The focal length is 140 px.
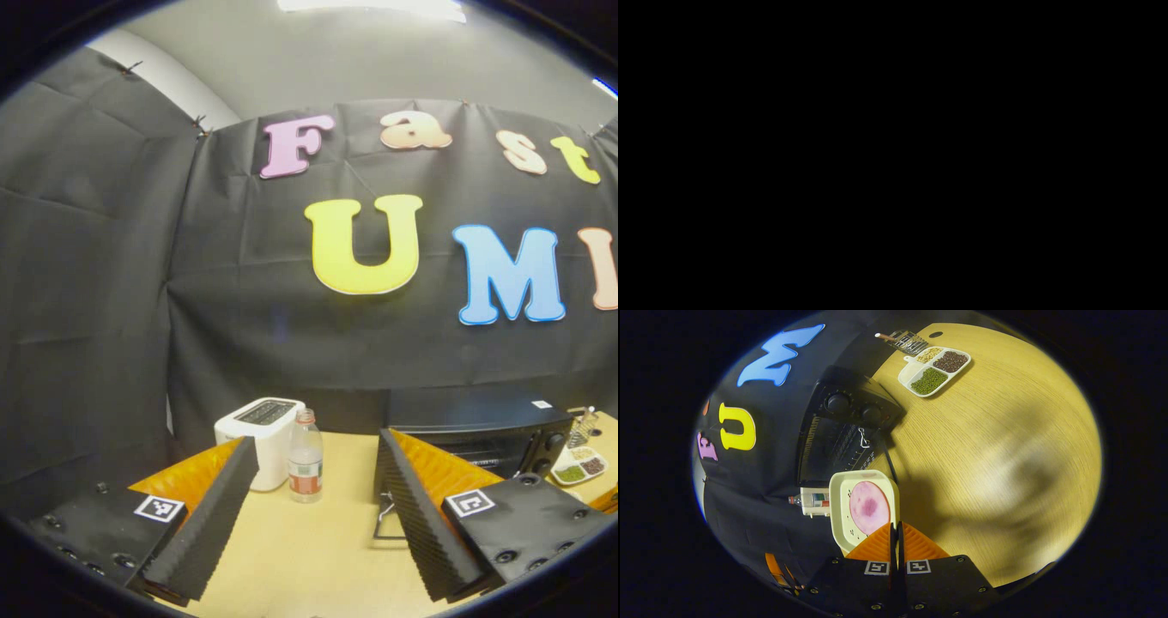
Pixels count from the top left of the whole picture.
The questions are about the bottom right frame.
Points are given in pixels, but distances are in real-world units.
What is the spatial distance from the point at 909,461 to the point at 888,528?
16.0 centimetres

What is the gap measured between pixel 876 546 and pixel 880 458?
0.745ft

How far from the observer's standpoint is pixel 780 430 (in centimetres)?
48.0

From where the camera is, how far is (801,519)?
0.915 metres

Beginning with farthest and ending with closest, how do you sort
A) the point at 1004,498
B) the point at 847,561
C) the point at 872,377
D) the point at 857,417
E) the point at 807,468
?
the point at 872,377 > the point at 807,468 > the point at 857,417 > the point at 1004,498 > the point at 847,561

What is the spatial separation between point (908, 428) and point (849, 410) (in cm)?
12.0

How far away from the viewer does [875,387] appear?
258mm

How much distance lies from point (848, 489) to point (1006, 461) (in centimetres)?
23.4

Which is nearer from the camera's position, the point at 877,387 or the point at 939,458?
the point at 939,458

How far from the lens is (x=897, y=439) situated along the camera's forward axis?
288 millimetres

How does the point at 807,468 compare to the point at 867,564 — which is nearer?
the point at 867,564

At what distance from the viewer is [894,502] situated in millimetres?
136

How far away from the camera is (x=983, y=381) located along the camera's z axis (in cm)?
14.1

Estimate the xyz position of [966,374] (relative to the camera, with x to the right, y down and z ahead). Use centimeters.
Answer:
(12.3, -18.3, 16.2)

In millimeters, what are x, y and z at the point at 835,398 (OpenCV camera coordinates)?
(-91, -117, 170)

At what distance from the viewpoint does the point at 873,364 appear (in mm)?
369

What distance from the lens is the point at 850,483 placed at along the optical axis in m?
0.208
